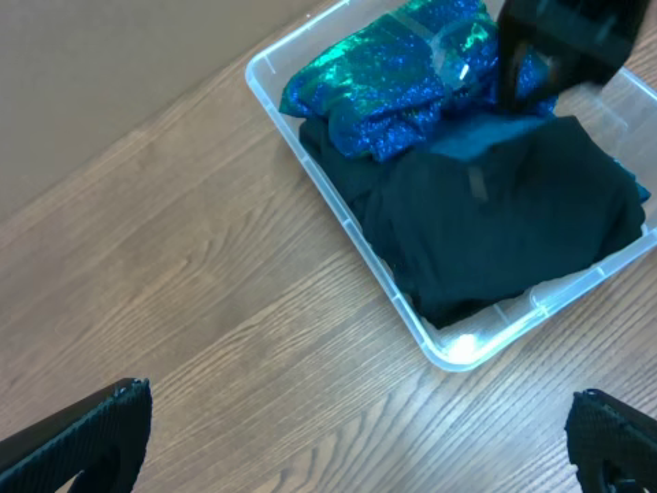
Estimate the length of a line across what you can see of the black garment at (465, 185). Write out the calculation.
True span ≈ 21.2 cm
Edge pixels: (363, 228), (587, 135)
Span in pixels = √((587 − 363)² + (228 − 135)²) = 243 px
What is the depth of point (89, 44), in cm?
55.3
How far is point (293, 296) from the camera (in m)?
0.512
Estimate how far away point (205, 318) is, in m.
0.526
